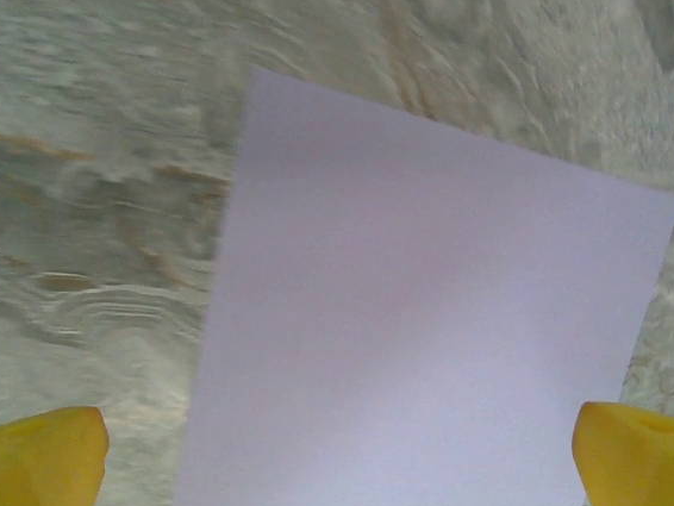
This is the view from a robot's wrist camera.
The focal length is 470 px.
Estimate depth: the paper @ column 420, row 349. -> 177 millimetres
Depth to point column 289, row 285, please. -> 154 millimetres
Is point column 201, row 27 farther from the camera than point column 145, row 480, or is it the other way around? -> Point column 145, row 480
